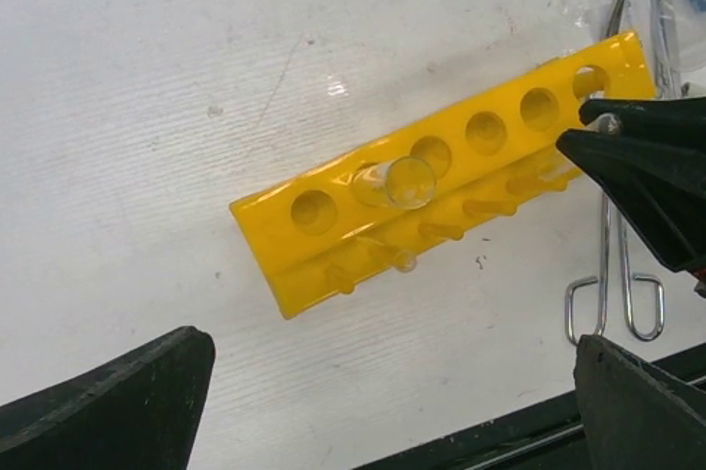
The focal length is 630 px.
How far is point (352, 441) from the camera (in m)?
0.412
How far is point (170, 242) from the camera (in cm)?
37.3
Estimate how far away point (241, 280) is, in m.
0.384
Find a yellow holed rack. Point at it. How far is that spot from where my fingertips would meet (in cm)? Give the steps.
Where the fingertips would meet: at (389, 345), depth ≈ 14.9 cm
Yellow holed rack: at (327, 241), depth ≈ 30.5 cm
Forward = object depth - fingertip depth = 30.5 - 14.9 = 15.6 cm
Right of the fingertips ≈ -3.6 cm
Down from the fingertips ≈ -3.3 cm
Total distance = sqrt(forward^2 + right^2 + down^2) = sqrt(15.6^2 + (-3.6)^2 + (-3.3)^2) = 16.3 cm
